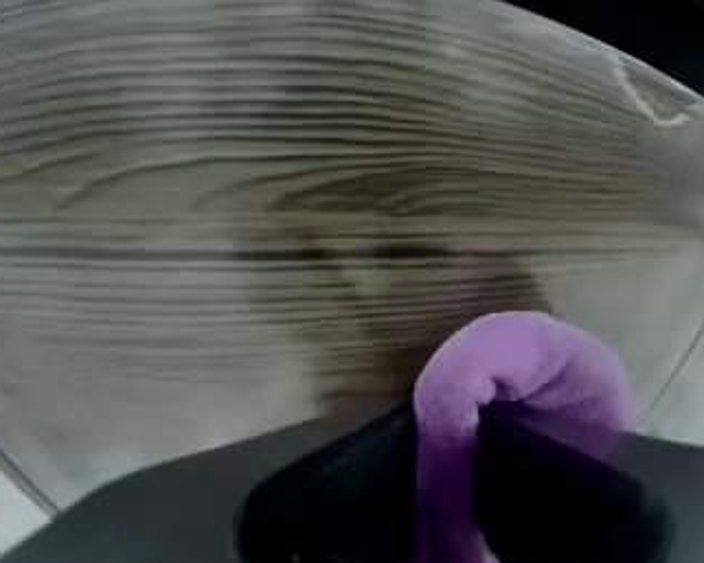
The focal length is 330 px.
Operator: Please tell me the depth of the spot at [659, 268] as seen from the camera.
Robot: Roughly 92mm.
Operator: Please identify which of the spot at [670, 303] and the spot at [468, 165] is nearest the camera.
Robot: The spot at [468, 165].
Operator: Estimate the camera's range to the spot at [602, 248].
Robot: Roughly 83mm.
